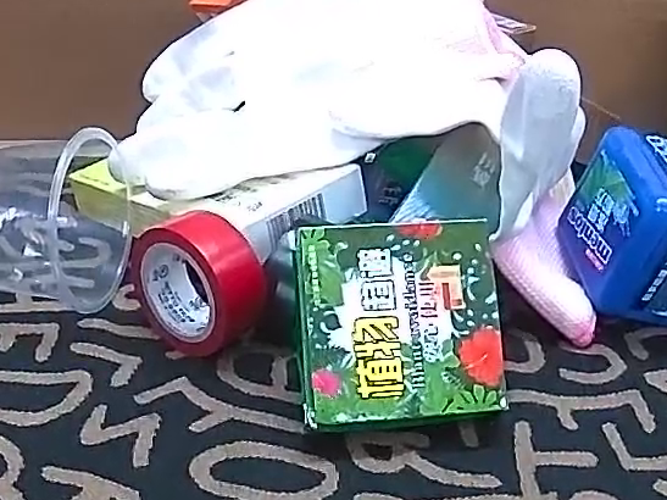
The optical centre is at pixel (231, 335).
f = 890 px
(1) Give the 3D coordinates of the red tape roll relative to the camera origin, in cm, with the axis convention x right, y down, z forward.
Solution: (-1.4, -2.5, 26.9)
